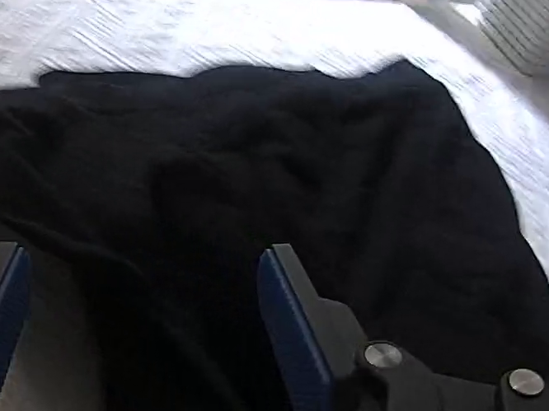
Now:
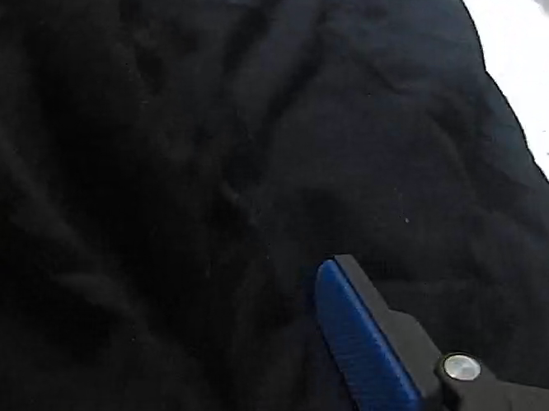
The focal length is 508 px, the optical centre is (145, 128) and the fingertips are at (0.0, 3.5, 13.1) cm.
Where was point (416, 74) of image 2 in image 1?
[476, 273]
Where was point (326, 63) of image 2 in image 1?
[409, 279]
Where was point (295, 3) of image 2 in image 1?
[382, 216]
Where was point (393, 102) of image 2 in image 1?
[459, 303]
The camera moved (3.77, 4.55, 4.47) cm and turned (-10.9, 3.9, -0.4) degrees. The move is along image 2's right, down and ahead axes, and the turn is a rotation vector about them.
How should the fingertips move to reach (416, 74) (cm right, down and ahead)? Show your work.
Match in image 1: (476, 273)
Lens distortion: too large to triangulate
Estimated depth: about 15.5 cm
Right of the camera: about 9.2 cm
Down from the camera: about -1.8 cm
Offset = (right, down, depth) - fingertips = (9.2, -1.8, 15.5) - (0.0, 3.5, 13.1) = (9.2, -5.3, 2.4) cm
Between the fingers? no
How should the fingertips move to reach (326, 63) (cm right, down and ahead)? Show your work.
Match in image 1: (409, 279)
Lens distortion: too large to triangulate
Estimated depth: about 15.7 cm
Right of the camera: about 5.9 cm
Down from the camera: about -2.1 cm
Offset = (right, down, depth) - fingertips = (5.9, -2.1, 15.7) - (0.0, 3.5, 13.1) = (5.9, -5.6, 2.6) cm
Between the fingers? no
